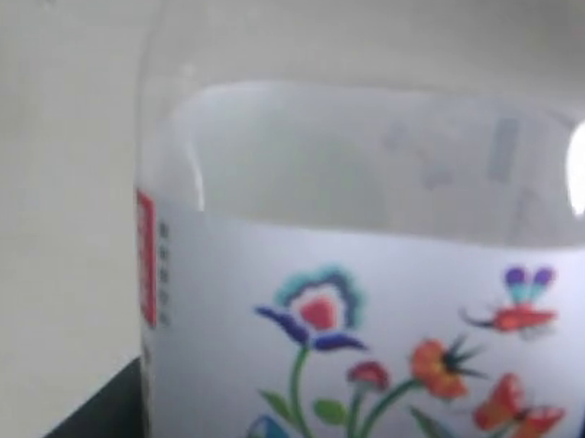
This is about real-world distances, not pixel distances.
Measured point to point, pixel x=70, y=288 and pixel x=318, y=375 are 268 millimetres apart.
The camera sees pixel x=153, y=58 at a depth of 295 millimetres.
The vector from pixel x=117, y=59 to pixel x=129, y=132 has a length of 30 millimetres.
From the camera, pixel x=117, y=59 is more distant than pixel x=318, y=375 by 228 millimetres.
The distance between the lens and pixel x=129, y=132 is 303 millimetres.
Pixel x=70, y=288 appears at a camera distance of 318 millimetres.
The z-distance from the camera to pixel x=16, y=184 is 311 millimetres.
